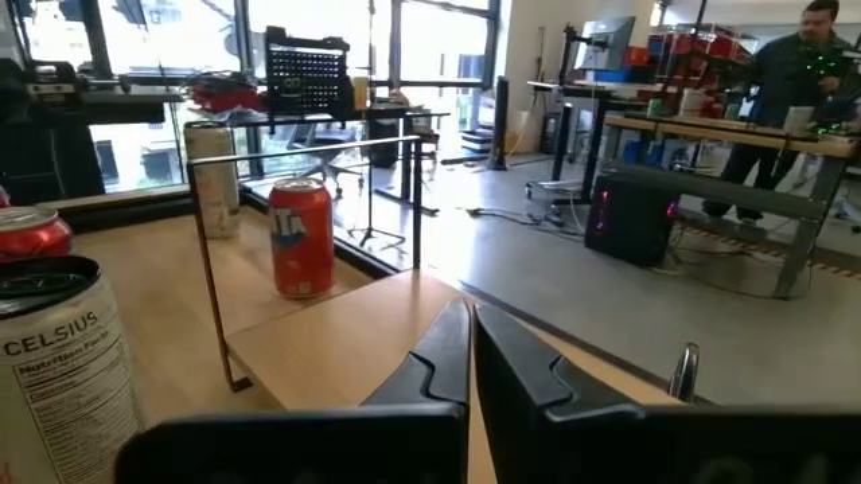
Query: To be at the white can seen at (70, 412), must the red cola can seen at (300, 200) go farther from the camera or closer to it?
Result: closer
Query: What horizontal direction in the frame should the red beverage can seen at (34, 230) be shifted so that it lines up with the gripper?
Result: right
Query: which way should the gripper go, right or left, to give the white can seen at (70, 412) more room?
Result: right
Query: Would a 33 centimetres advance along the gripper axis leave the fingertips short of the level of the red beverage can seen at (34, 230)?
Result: nope
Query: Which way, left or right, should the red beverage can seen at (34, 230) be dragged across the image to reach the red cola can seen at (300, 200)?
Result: right
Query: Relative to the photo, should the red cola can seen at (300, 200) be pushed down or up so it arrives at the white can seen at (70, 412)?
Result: down
